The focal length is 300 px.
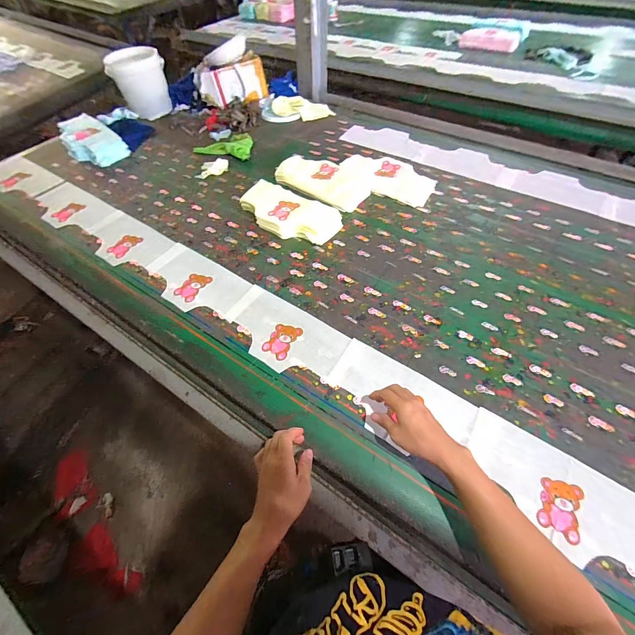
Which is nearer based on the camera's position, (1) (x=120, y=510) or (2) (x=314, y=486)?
(2) (x=314, y=486)

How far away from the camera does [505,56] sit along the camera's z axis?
61.48 inches

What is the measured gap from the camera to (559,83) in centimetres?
138.3

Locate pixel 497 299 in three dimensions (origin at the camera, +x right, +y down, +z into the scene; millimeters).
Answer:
(420, -43, 710)

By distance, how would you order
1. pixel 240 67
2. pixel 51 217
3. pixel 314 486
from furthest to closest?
pixel 240 67
pixel 51 217
pixel 314 486

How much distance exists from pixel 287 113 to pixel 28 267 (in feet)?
3.427

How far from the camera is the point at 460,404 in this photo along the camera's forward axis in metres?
0.576

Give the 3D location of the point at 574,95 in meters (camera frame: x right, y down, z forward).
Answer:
(1.121, -0.969, 1.329)

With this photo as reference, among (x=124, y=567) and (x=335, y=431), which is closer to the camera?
(x=335, y=431)

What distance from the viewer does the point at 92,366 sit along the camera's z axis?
163.0cm

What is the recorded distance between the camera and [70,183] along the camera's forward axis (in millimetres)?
1002

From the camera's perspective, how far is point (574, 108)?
134.4cm

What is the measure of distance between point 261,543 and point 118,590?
4.243ft

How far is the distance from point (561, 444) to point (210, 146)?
130.7 cm

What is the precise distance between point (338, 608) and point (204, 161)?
3.916ft

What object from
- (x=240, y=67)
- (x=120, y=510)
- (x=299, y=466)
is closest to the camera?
(x=299, y=466)

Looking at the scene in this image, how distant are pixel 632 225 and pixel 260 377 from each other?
3.408 feet

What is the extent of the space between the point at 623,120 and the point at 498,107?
50.8 cm

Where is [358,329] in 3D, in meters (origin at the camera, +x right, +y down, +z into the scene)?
(0.092, 0.026, 0.680)

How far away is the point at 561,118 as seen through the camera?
4.598 ft

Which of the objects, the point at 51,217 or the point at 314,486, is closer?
the point at 314,486

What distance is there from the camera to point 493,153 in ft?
3.569

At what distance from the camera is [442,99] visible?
165.3 cm
